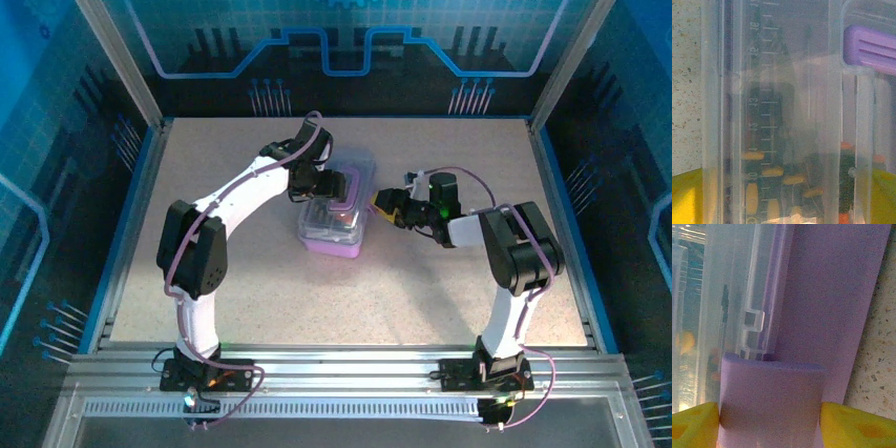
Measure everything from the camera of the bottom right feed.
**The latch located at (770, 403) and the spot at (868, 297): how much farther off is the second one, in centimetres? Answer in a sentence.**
The difference in camera distance, the spot at (868, 297) minus the latch located at (770, 403), is 4.1 centimetres.

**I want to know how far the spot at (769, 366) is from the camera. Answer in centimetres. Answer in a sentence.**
In camera coordinates, the spot at (769, 366) has a depth of 8.3 centimetres.

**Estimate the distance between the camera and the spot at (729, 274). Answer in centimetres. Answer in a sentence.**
Measured from the camera, the spot at (729, 274) is 9.3 centimetres away.

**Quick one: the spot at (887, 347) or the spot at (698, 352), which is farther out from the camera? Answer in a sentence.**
Comparing how far the spot at (698, 352) and the spot at (887, 347) are from the camera, the farther is the spot at (887, 347).

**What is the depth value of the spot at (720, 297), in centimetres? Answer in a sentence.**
In camera coordinates, the spot at (720, 297) has a depth of 9.3 centimetres.

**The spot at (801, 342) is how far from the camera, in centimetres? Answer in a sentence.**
From where the picture was taken, the spot at (801, 342) is about 11.0 centimetres away.

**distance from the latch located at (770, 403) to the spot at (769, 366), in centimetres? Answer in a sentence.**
The distance of the latch located at (770, 403) from the spot at (769, 366) is about 1.6 centimetres.

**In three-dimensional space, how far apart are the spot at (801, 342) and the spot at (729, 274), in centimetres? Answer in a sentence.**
The Euclidean distance from the spot at (801, 342) to the spot at (729, 274) measures 5.2 centimetres.

